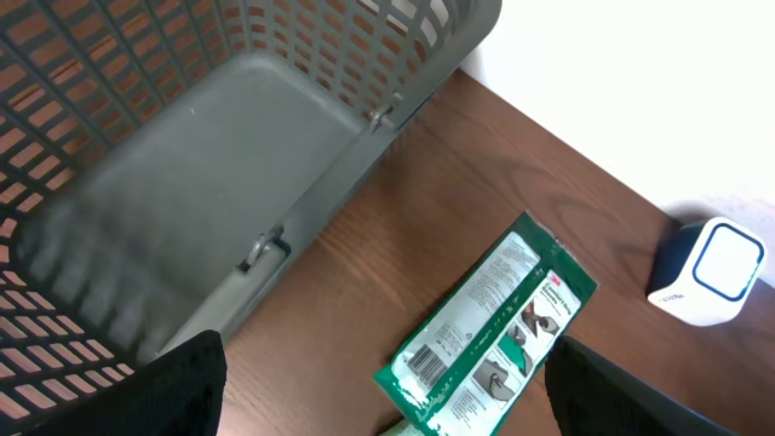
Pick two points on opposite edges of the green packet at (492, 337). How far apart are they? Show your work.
True size ≈ 13.2 cm
Opposite edges: (448, 298), (533, 374)
Apparent size = √((533 - 448)² + (374 - 298)²) = 114 px
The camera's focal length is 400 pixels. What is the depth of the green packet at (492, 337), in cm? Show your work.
Distance from the camera = focal length · true size / apparent size = 400 · 13.2 / 114 = 46.3 cm
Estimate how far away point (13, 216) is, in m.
0.393
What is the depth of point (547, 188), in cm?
56.2
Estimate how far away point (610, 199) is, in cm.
57.6
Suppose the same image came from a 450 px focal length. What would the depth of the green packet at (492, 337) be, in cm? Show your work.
Distance from the camera = focal length · true size / apparent size = 450 · 13.2 / 114 = 52.1 cm
